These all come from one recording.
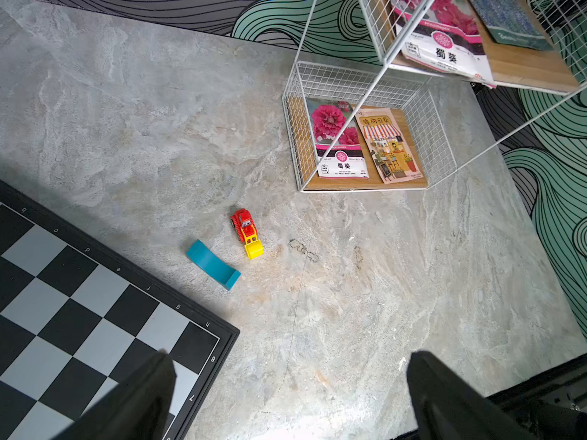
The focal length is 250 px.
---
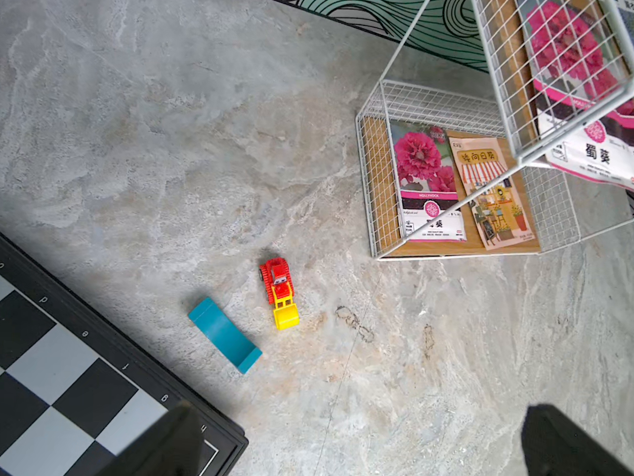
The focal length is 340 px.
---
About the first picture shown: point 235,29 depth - 21.0 in
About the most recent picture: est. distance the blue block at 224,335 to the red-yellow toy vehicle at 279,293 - 2.5 in
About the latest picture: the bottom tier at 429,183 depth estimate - 19.2 in
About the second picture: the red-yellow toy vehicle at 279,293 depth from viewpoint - 14.8 in
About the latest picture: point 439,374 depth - 16.7 in
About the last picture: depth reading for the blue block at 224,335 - 14.2 in
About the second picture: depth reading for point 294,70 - 19.0 in
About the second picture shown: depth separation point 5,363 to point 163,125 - 4.8 in
